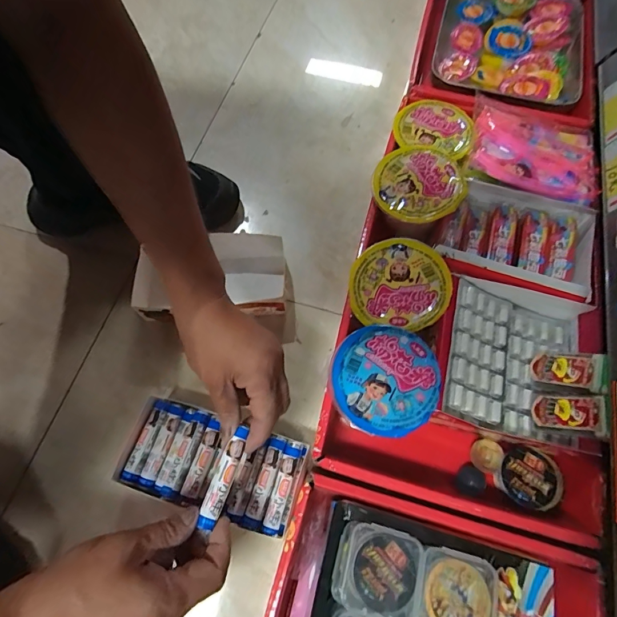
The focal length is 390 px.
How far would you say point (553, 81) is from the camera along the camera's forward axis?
503 millimetres

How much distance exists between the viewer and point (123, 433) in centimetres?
42.5

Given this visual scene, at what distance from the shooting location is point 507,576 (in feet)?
0.976

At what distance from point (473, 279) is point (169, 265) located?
272 millimetres

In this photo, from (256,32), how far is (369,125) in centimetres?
30.6

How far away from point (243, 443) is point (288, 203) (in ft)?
1.132

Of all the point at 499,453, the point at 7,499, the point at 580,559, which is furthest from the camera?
the point at 7,499

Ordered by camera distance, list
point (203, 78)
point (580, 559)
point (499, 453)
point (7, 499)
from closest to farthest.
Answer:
point (580, 559) < point (499, 453) < point (7, 499) < point (203, 78)

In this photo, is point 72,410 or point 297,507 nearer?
point 297,507

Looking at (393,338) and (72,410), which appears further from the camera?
(72,410)

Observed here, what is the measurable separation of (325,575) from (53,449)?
1.006 feet

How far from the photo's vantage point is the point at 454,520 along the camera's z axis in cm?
30.6

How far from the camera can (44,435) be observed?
0.425 m

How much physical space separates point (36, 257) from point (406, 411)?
500 millimetres

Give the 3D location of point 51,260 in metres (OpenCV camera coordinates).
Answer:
(-0.334, -0.064, 0.511)

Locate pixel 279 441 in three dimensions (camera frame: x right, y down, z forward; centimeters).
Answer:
(-2.8, 12.7, 38.1)

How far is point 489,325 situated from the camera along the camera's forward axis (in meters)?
0.366

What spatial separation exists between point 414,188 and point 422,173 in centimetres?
2.1

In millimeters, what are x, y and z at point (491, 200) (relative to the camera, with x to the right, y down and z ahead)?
(207, -122, 429)

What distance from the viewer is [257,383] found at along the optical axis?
30.3 centimetres

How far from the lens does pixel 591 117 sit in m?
0.459

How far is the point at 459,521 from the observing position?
0.306m

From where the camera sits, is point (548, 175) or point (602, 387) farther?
point (548, 175)
